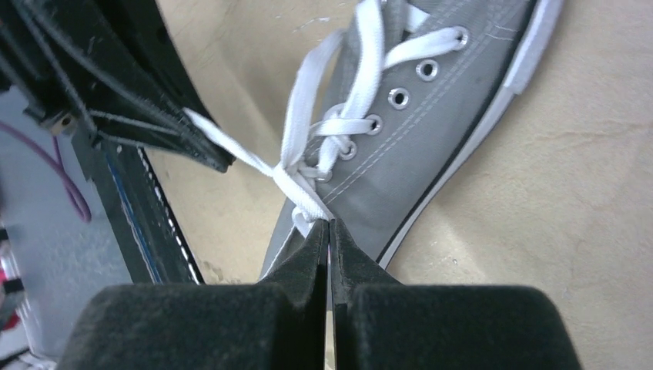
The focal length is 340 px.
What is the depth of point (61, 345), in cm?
54.3
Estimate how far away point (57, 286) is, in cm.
52.6
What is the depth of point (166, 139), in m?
0.200
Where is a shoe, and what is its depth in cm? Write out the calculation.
Pixel: (438, 59)
Edges: (283, 190), (555, 21)
Apparent span = sqrt((555 - 283)^2 + (190 - 21)^2) = 320 px
Physical span ≈ 13.6 cm
Depth = focal length * physical span / apparent span = 340 * 13.6 / 320 = 14.4 cm
